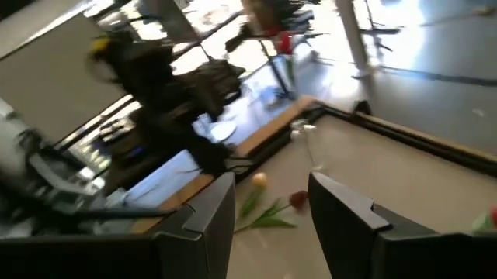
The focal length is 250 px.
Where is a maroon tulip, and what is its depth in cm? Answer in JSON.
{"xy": [297, 200], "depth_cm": 55.1}
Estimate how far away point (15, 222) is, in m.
2.674
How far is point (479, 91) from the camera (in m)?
1.628
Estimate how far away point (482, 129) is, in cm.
142.2
